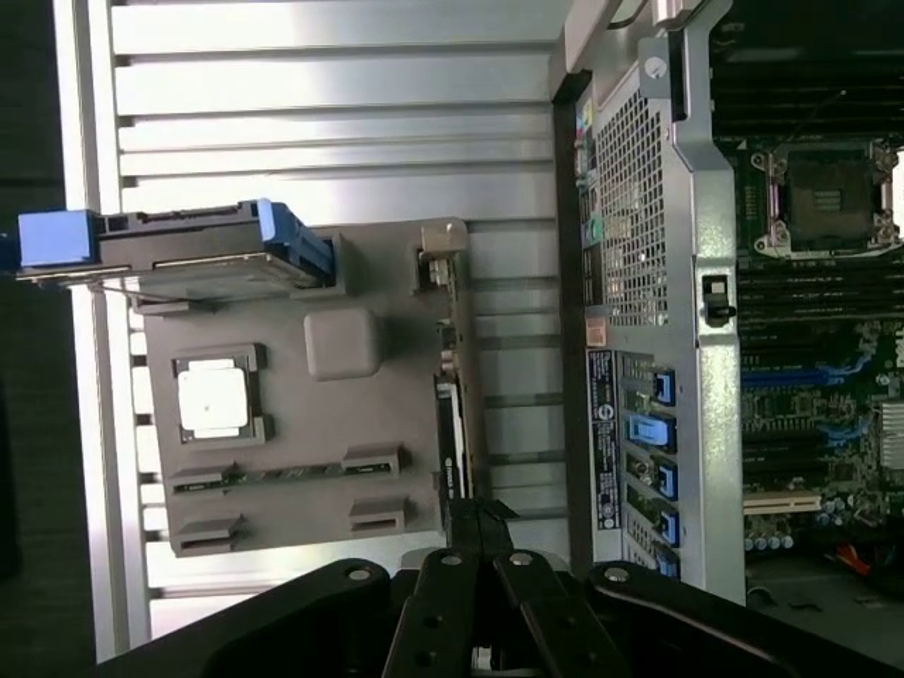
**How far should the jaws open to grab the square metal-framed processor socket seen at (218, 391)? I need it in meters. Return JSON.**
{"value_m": 0.05}

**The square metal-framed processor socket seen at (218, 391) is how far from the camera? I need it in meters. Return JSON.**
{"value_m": 0.35}

